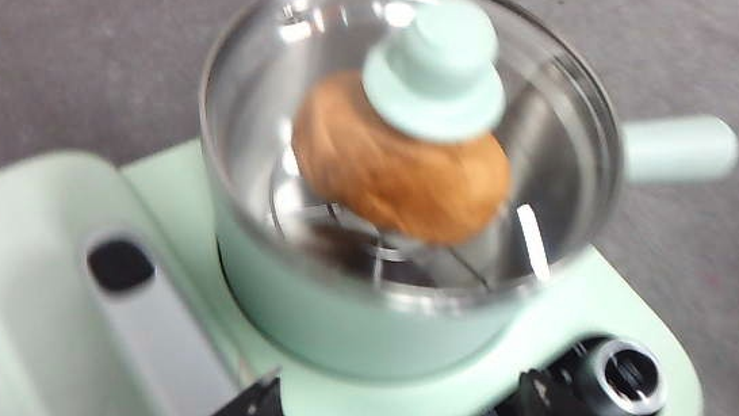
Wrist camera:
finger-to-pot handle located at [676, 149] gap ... 8.6 inches
